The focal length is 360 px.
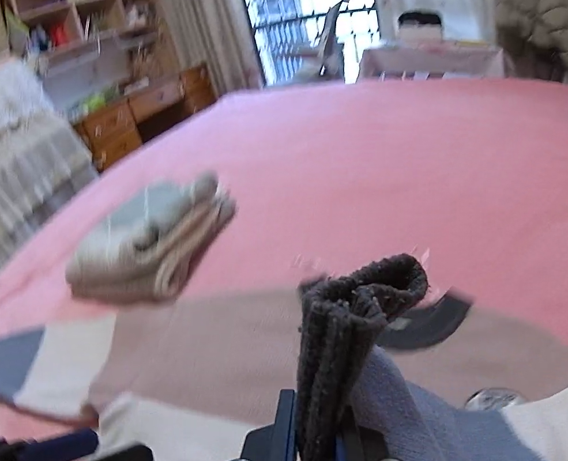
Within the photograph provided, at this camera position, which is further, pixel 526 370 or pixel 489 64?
pixel 489 64

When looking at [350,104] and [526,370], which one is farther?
[350,104]

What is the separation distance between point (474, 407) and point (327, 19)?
7.122ft

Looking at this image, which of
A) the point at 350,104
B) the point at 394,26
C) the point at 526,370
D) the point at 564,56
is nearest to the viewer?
the point at 526,370

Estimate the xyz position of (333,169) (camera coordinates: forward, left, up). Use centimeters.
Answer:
(62.2, -8.5, 11.0)

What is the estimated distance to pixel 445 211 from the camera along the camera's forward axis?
0.45 meters

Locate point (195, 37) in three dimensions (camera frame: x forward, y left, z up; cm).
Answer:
(225.7, 64.9, 143.5)

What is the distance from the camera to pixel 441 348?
0.27m

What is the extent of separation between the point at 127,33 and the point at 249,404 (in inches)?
100.33

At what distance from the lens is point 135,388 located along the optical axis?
0.30 meters

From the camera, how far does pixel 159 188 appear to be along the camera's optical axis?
2.085ft

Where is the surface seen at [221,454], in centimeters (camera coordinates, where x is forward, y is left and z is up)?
(22.9, 5.2, -16.9)

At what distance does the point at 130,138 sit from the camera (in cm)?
177.1

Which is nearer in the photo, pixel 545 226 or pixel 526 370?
pixel 526 370

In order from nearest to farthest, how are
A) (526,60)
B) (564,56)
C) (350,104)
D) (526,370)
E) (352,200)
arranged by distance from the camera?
(526,370) → (352,200) → (350,104) → (564,56) → (526,60)

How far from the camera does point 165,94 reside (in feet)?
6.58

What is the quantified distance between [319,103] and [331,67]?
93.5 cm

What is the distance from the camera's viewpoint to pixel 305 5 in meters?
2.16

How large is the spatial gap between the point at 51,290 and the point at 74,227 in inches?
8.62

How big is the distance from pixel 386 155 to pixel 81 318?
1.903 feet

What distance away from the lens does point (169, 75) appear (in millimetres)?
2024

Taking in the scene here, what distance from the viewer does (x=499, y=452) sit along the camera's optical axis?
0.541ft

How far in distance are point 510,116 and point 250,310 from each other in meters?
0.83
